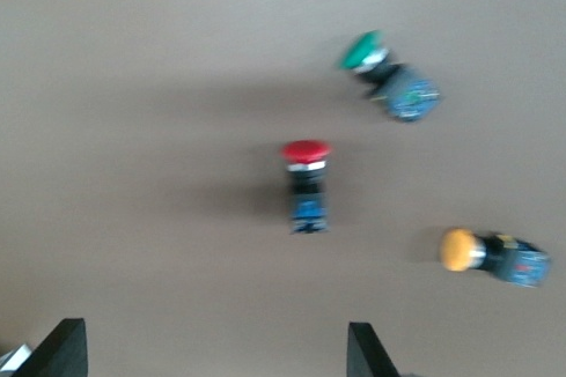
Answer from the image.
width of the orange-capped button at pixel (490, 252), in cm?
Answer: 4 cm
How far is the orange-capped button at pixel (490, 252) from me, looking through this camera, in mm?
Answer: 396 mm
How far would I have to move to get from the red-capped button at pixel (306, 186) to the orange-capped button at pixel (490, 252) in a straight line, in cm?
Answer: 18 cm
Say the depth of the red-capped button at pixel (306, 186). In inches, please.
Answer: 15 in
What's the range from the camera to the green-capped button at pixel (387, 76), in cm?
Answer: 36 cm
